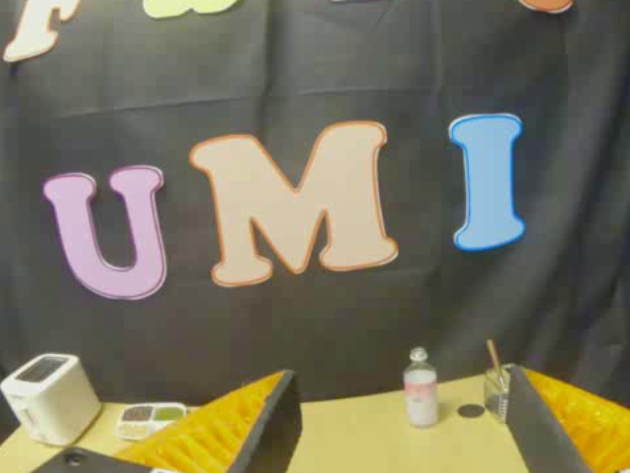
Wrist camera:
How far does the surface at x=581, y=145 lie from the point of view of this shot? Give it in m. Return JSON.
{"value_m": 0.802}
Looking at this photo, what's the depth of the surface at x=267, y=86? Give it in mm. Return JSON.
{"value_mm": 825}
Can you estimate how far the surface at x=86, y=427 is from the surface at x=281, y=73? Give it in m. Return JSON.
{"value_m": 0.993}
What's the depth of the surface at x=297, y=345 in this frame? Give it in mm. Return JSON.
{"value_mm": 884}
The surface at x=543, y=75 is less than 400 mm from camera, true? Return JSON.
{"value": false}
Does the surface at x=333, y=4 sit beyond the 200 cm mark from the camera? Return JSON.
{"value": false}
